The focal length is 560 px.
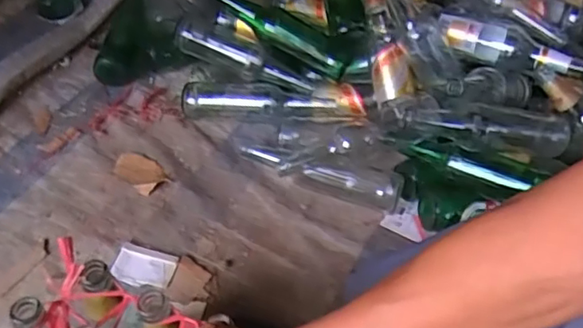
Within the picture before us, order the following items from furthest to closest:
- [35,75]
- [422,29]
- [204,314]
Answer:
[35,75], [422,29], [204,314]

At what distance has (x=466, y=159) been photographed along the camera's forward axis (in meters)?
0.822

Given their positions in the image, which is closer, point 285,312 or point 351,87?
point 285,312

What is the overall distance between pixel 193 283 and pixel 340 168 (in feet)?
0.930

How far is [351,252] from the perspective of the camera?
84.1cm

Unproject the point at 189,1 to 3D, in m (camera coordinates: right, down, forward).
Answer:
(-0.199, -0.316, 1.086)

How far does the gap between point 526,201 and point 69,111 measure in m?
0.867

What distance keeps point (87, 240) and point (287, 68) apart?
1.380 feet

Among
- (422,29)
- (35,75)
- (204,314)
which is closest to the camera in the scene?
(204,314)

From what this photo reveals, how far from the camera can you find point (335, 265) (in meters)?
0.824

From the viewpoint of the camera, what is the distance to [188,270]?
0.804 m

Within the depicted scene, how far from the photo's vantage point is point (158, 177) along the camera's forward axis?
0.890 meters

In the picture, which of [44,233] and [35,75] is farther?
[35,75]

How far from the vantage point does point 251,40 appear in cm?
97.2

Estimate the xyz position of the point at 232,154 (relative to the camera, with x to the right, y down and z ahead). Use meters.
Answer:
(-0.098, -0.015, 0.936)

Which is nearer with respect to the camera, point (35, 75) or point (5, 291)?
point (5, 291)

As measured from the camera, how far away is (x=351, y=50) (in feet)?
3.194

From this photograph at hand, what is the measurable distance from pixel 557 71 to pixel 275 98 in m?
0.440

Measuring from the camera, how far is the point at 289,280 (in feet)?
2.636

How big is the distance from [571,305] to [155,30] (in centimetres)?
93.2

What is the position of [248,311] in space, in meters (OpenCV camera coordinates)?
(-0.060, 0.203, 0.771)

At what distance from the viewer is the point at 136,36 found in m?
1.050

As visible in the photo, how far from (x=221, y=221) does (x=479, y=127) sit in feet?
1.329
